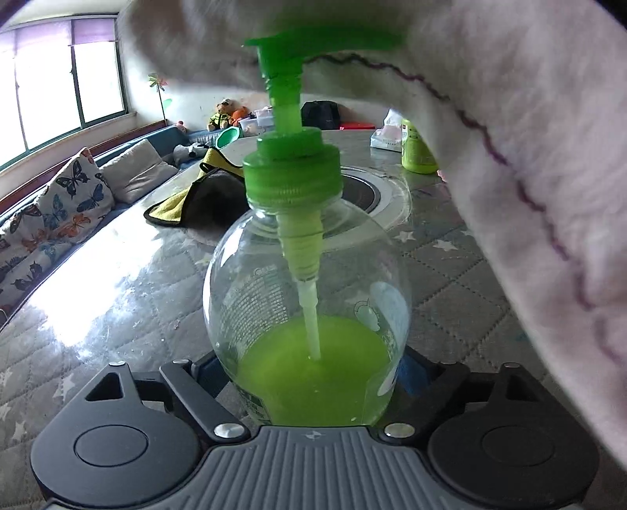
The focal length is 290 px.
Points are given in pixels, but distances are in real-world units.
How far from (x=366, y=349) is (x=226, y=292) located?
1.83 inches

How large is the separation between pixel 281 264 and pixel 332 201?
0.074 ft

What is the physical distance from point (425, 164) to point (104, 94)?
3.330 m

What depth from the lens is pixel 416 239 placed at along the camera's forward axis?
0.937ft

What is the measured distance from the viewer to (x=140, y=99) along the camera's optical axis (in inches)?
89.10

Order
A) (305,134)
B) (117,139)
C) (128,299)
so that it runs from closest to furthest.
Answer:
(305,134)
(128,299)
(117,139)

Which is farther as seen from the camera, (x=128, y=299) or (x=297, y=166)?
(x=128, y=299)

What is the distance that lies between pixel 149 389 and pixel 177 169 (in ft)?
7.654

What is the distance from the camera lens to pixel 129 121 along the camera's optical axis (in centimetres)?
234.4

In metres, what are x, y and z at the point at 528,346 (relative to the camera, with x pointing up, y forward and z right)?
(-0.049, 0.162, 0.151)

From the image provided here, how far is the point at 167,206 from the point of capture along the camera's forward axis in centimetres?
41.2

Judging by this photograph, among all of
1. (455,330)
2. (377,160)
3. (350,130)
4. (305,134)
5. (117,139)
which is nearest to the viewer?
(305,134)

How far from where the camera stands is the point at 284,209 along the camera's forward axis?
0.077 meters

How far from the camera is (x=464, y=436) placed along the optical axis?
0.053 meters

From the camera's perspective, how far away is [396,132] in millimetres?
559

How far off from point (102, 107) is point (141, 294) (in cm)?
323.5

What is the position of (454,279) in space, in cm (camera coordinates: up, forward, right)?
(-0.2, 23.0, 11.8)

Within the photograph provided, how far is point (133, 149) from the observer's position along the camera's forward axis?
5.589ft

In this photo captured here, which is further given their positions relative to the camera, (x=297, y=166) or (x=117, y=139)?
(x=117, y=139)

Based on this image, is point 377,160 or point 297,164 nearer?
point 297,164

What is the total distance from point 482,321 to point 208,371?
7.26 inches

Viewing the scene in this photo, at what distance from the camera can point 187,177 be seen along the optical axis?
579 millimetres

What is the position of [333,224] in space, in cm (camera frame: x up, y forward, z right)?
(1.5, 8.1, 0.5)
